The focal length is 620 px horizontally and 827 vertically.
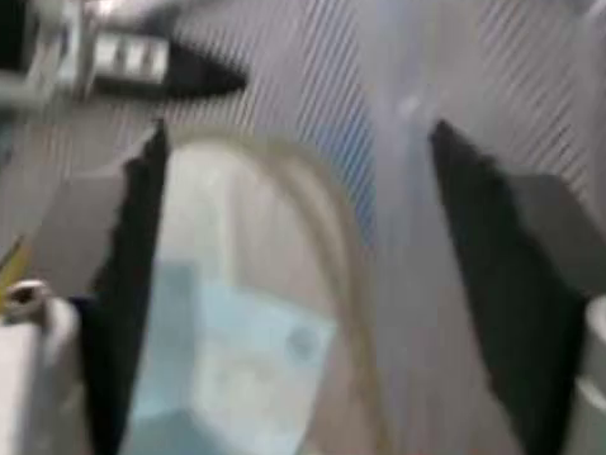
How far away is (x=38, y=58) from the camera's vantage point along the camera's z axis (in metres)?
0.186

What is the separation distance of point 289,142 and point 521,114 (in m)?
0.083

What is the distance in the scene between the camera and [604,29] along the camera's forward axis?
177mm

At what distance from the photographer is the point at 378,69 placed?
22.4cm

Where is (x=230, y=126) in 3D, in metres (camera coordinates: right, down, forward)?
(-0.028, -0.029, 0.235)

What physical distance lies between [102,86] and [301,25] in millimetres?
75

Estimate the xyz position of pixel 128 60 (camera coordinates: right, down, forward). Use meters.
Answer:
(-0.060, -0.043, 0.208)

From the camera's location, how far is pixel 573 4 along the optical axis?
182 millimetres

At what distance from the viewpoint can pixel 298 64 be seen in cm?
23.1

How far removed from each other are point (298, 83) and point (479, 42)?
0.066 meters

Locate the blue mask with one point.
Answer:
(217,389)

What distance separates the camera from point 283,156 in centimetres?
23.8

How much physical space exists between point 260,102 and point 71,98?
7.0 centimetres

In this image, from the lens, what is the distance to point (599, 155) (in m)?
0.189

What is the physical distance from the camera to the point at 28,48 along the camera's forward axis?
0.185 metres
